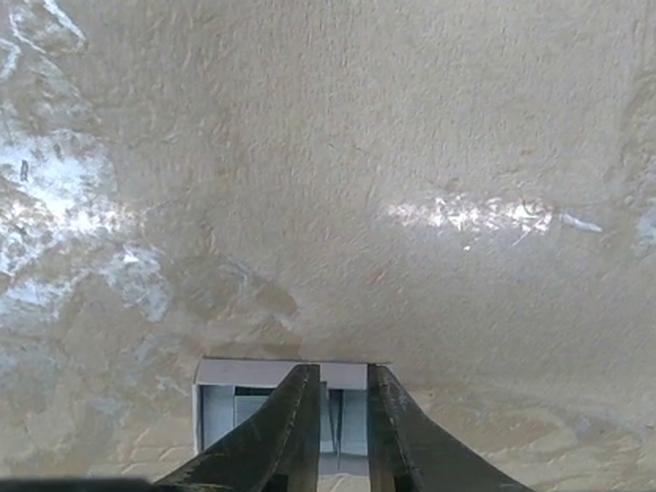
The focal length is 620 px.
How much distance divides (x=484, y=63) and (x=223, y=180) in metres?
0.067

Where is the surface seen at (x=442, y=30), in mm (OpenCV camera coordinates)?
(26, -48, 144)

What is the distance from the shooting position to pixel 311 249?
159mm

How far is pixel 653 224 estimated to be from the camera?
16.2cm

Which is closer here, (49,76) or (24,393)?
(49,76)

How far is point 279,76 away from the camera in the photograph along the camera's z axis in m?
0.145

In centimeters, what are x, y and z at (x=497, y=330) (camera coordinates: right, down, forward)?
(4.7, 2.3, 17.0)

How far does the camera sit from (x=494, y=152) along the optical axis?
0.153m

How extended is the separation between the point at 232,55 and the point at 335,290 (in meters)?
0.062

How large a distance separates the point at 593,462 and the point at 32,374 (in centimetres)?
16.9

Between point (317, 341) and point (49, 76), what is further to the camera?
point (317, 341)

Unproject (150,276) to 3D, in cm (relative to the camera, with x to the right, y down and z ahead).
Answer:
(-4.5, 0.8, 15.9)

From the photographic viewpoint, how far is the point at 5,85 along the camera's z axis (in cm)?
14.3

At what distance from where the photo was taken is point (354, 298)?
16.4cm

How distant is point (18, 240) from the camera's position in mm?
154

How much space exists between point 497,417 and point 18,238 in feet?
0.457

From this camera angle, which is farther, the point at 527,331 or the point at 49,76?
the point at 527,331

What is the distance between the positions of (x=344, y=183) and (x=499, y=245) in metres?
0.044

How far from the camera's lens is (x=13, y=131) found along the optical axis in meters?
0.146

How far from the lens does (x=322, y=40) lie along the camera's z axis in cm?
14.3
